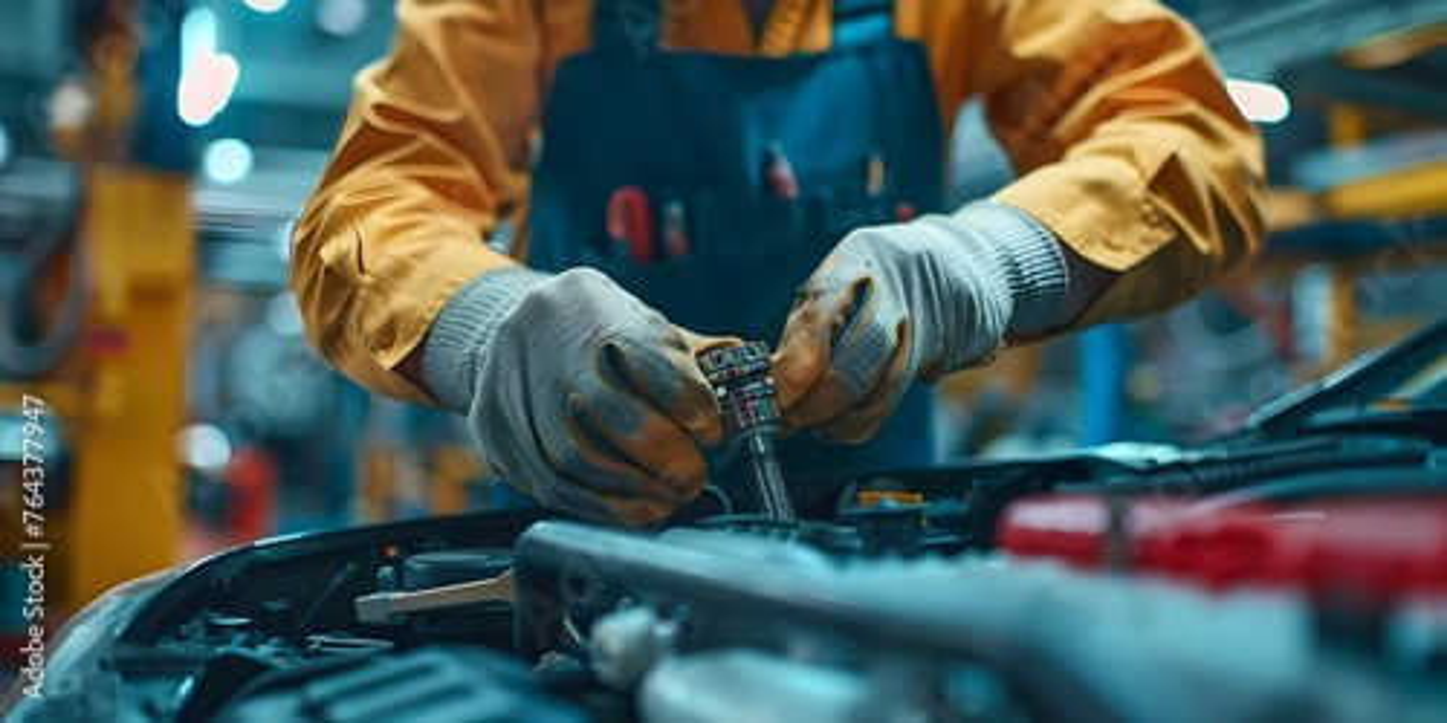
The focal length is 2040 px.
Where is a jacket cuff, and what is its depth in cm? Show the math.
Pixel: (470, 331)
Edge pixels: (432, 394), (510, 267)
Size in the image = √((510 - 432)² + (394 - 267)²) = 149 px
True size ≈ 9.4 cm
Depth = focal length · true size / size in the image = 2040 · 9.4 / 149 = 128.7 cm
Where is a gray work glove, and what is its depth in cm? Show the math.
Pixel: (577, 391)
Edge pixels: (447, 307), (704, 478)
Size in the image = √((704 - 447)² + (478 - 307)²) = 309 px
True size ≈ 17.8 cm
Depth = focal length · true size / size in the image = 2040 · 17.8 / 309 = 117.5 cm
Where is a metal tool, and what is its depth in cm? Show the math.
Pixel: (750, 417)
Edge pixels: (730, 348), (779, 516)
Size in the image = √((779 - 730)² + (516 - 348)²) = 175 px
True size ≈ 9.9 cm
Depth = focal length · true size / size in the image = 2040 · 9.9 / 175 = 115.4 cm
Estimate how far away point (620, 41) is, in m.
1.555
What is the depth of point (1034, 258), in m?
1.337
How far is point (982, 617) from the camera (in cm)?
73.8
